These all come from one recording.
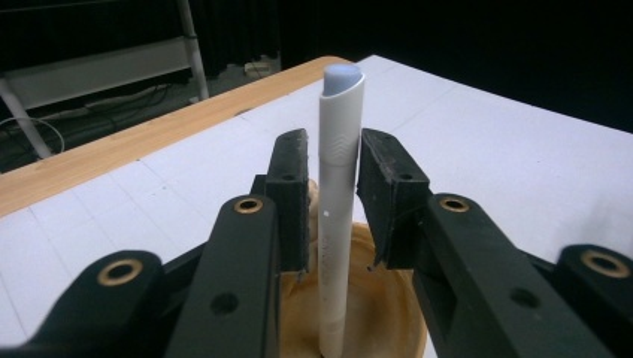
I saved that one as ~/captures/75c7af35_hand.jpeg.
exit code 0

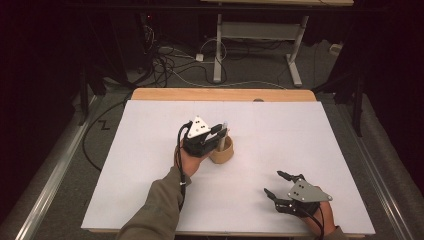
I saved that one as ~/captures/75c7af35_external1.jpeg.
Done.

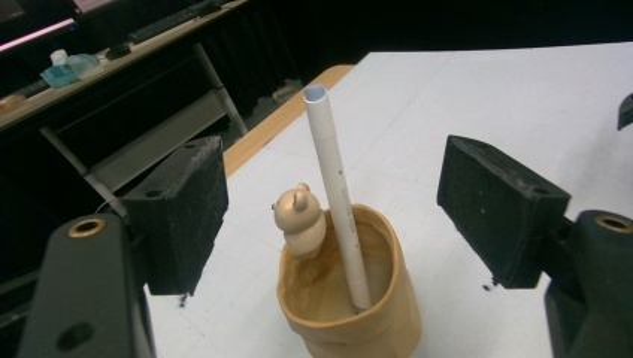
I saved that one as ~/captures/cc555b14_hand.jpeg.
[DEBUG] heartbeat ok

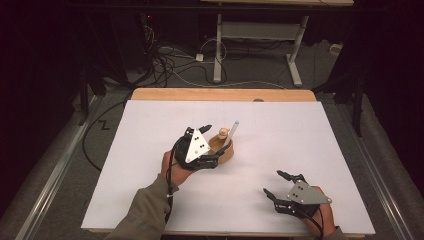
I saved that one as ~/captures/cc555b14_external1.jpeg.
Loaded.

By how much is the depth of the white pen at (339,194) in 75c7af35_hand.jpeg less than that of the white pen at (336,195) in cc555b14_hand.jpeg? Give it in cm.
7.1cm

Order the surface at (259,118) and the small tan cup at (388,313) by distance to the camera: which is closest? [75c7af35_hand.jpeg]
The small tan cup at (388,313)

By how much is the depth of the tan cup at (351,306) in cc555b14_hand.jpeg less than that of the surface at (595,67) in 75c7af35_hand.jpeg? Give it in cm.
32.4cm

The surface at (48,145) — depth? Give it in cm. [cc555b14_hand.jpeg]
127.1cm

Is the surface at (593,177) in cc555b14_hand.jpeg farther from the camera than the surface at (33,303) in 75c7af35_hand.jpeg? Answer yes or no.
Yes

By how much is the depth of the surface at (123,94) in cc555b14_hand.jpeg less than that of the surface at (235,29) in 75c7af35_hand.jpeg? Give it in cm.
56.5cm

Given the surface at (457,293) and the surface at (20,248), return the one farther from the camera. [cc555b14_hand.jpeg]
The surface at (20,248)

